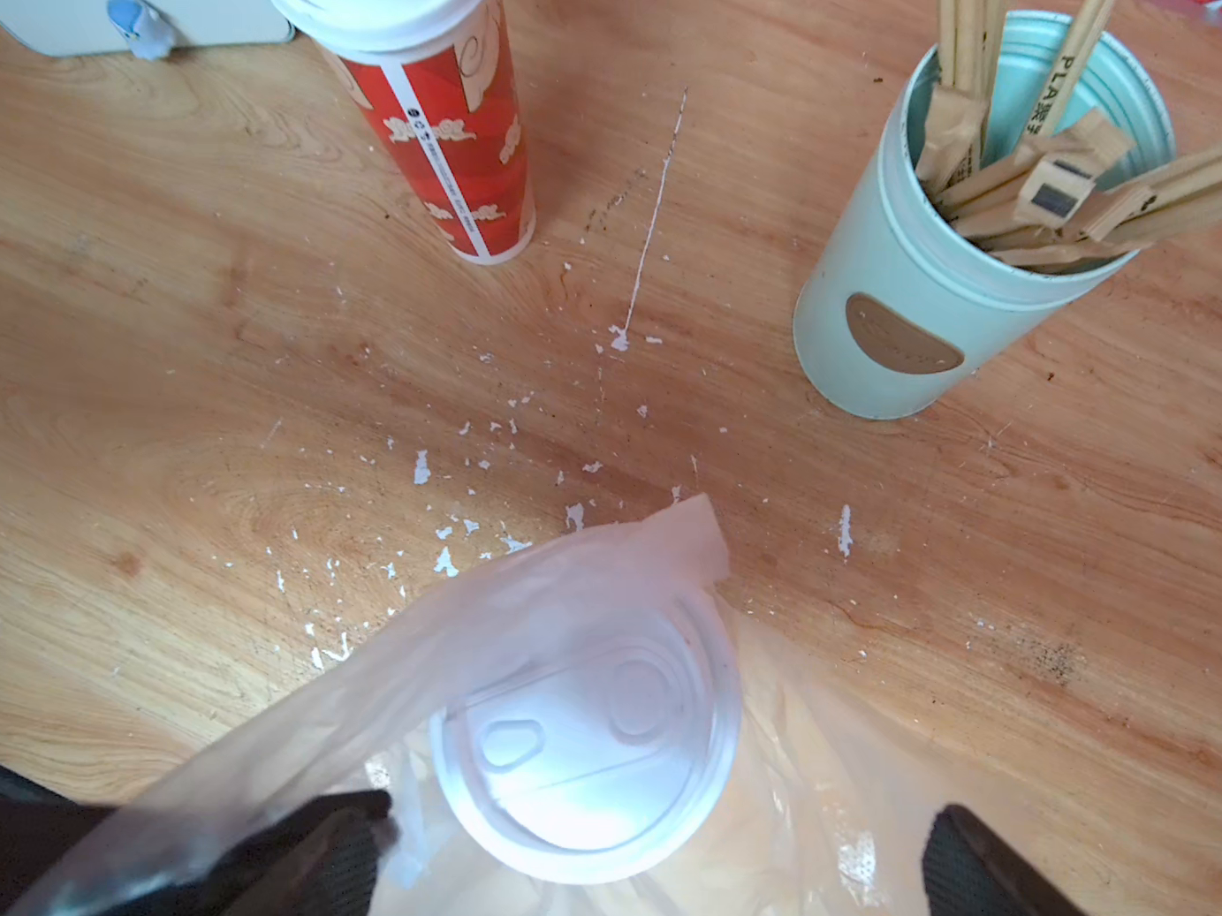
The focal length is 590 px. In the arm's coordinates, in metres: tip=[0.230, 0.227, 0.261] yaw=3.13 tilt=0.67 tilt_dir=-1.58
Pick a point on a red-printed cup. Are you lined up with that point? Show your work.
Red-printed cup: at (420, 54)
Where the gripper would land, going straight down: (657, 697)
Offset right in the picture ~ -0.090 m
Offset up in the picture ~ 0.230 m
Picture right, in the arm's axes = (cos(yaw), sin(yaw)) = (cos(3.13), sin(3.13)) = (-1.000, 0.012)
Picture up, in the arm's axes = (-sin(yaw), cos(yaw)) = (-0.012, -1.000)
Move = offset right * picture right + offset up * picture up = -0.090 * (-1.000, 0.012) + 0.230 * (-0.012, -1.000) = (0.087, -0.231) m
Goal = tip + move = (0.230, 0.227) + (0.087, -0.231) = (0.317, -0.004) m
Distance to move = sqrt(0.087**2 + (-0.231)**2) = 0.247 m
Lined up (within 0.02 m)? 0.247 >= 0.02, so no
